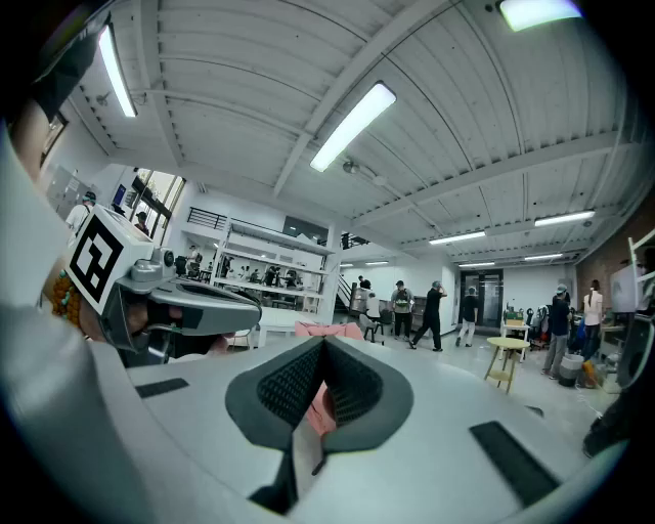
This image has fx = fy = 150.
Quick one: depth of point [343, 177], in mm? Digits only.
2433

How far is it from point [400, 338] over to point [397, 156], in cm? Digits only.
445.5

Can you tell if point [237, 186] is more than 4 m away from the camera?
No.

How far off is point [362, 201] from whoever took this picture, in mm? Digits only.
3029

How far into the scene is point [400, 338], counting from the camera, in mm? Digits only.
3962

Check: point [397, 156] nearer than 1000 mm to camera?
No.

